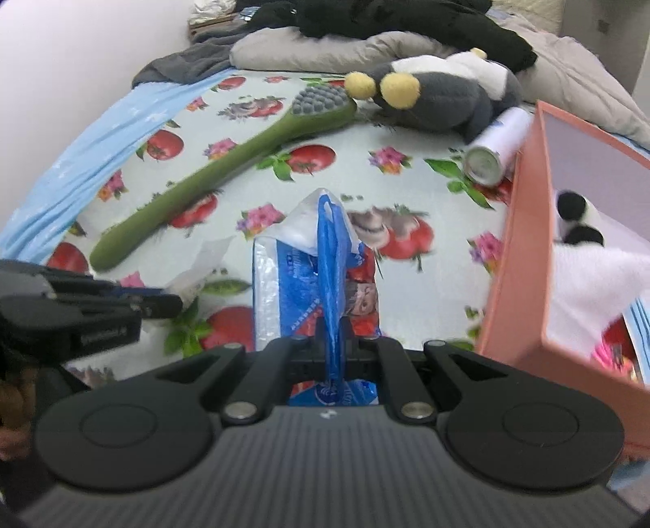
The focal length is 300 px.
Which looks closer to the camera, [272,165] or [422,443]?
[422,443]

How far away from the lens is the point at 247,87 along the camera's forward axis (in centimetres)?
54.8

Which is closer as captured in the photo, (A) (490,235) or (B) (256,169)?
(A) (490,235)

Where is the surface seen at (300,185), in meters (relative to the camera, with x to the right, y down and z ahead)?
(-0.036, -0.079, 0.357)

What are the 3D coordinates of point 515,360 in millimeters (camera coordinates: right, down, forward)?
(94, 55, 125)

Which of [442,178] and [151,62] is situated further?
[151,62]

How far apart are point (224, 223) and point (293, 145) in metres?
0.164

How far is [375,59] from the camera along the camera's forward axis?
21.27 inches

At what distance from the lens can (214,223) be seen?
32.6cm

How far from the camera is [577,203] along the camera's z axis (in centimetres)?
21.2

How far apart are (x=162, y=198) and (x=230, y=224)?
0.327 ft

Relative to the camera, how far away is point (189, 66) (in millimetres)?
639

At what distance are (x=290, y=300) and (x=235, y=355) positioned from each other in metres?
0.084

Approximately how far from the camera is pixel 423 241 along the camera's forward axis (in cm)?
29.9

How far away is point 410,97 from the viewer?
32.9 centimetres

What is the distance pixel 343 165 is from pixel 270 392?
1.136ft

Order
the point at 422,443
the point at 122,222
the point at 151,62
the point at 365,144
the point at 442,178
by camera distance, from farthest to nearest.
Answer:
the point at 151,62
the point at 365,144
the point at 442,178
the point at 122,222
the point at 422,443

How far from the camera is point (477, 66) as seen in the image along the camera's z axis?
1.245 feet

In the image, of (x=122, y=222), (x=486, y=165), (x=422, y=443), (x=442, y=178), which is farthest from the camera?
(x=442, y=178)

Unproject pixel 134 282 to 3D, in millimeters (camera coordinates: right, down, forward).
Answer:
(-214, 34, 279)

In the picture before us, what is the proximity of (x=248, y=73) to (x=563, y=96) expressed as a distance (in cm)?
74.4

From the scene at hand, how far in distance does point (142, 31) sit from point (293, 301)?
175.6cm

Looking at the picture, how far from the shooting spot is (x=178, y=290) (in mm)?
220
